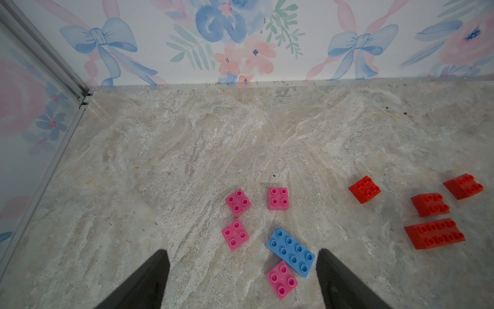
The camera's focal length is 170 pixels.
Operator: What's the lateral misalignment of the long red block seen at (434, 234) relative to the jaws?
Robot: 291 mm to the right
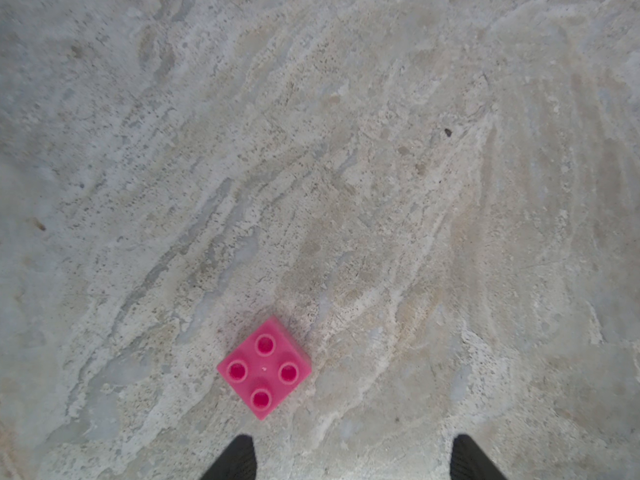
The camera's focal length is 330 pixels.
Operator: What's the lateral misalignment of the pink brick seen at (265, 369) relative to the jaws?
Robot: 42 mm to the left
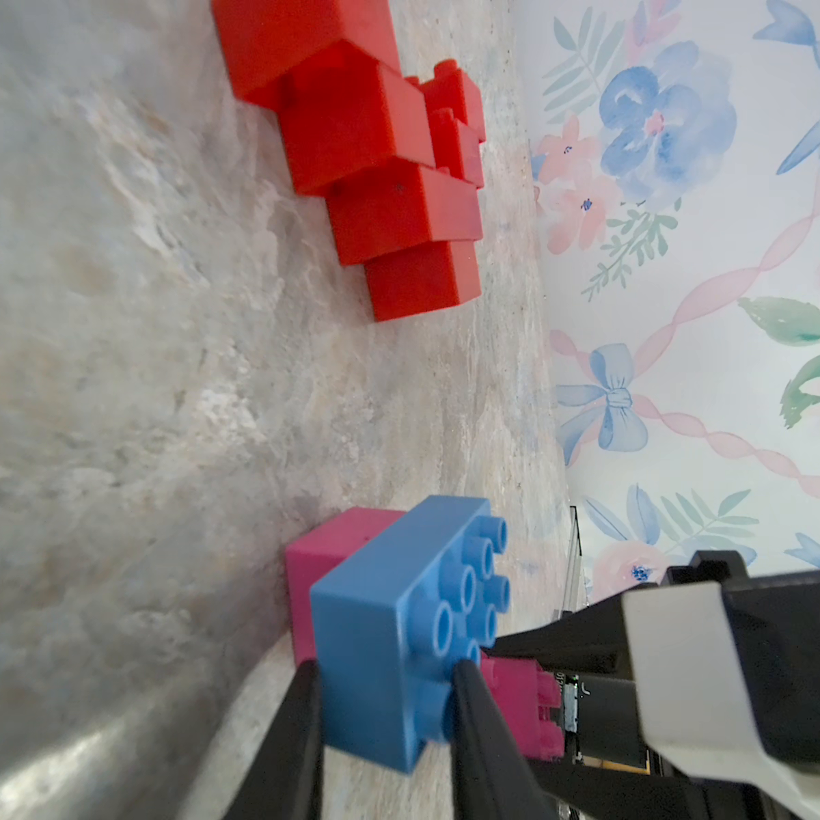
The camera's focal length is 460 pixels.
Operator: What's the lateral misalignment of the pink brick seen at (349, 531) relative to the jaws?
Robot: 10 mm to the left
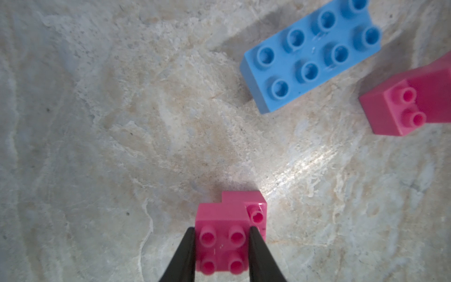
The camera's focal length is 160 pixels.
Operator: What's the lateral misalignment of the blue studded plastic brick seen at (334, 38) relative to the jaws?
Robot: 56 mm to the right
